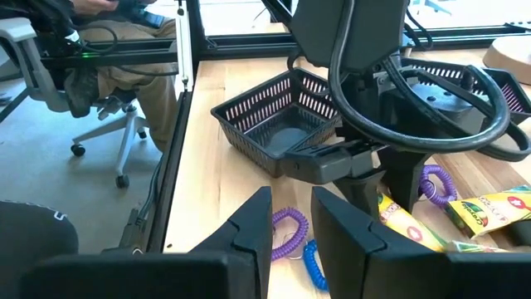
How far should you strafe to line up with the yellow Crayola packet at [482, 214], in m?
0.192 right

The gripper should point straight at the small blue coil. How far must it move in each in-plane direction, in m?
0.023 right; 0.115 down

Need the left-right offset of the black basket at [275, 120] wrt the fingertips. (Unit: m)
0.005 left

How far off is the yellow Crayola packet at [482, 214] from whoever took this picture, in m? Leave out the unit.
0.256

How far ahead of the fingertips, in the direction they point, is the black basket at [275, 120], in m? Leave out the unit.
0.280

What is the distance between the camera and the small blue coil, in m? Leave out the unit.
0.242

